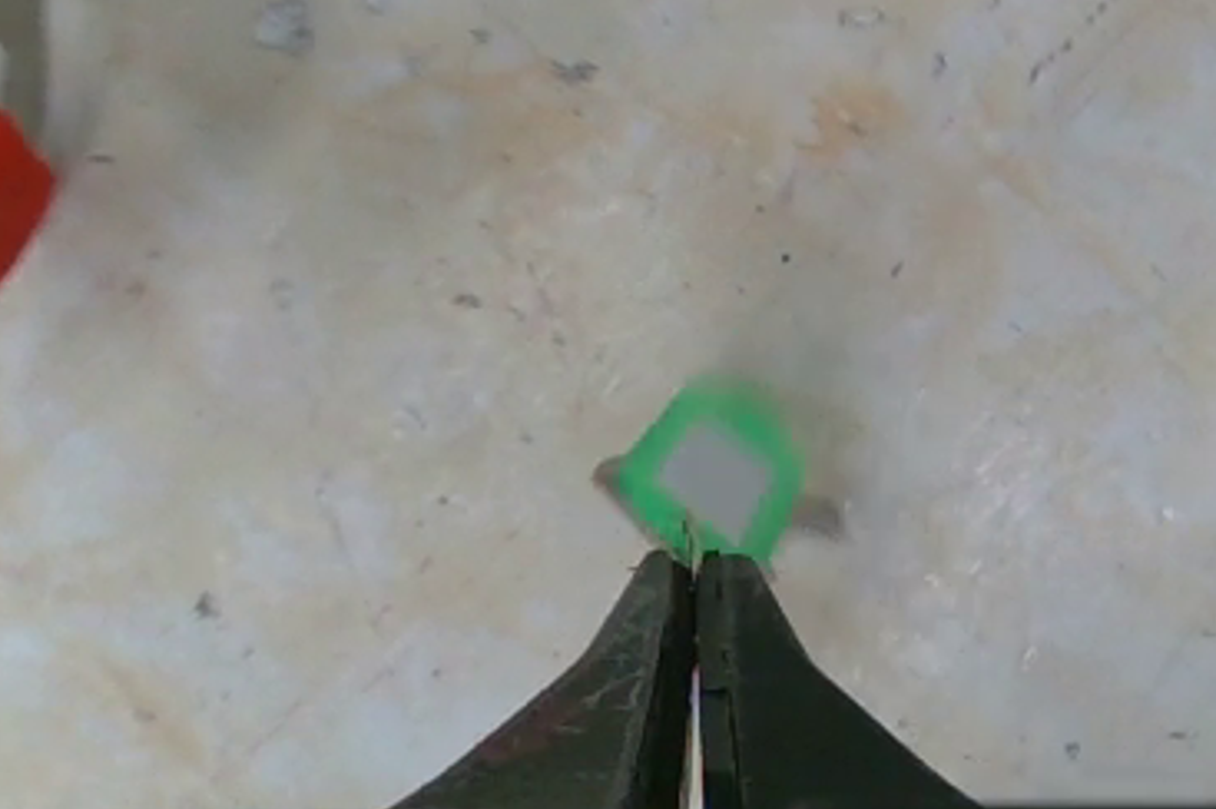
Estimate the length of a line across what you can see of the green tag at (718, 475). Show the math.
True size ≈ 2.5 cm
Edges: (657, 424), (784, 530)
Size in pixels = √((784 − 657)² + (530 − 424)²) = 165 px
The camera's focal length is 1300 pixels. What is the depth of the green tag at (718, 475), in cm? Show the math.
Distance from the camera = focal length × true size / size in pixels = 1300 × 2.5 / 165 = 19.7 cm
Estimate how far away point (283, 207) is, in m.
0.194
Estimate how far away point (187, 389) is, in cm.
19.8
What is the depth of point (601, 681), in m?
0.102
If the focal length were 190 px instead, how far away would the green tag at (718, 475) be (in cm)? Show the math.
Distance from the camera = focal length × true size / size in pixels = 190 × 2.5 / 165 = 2.9 cm
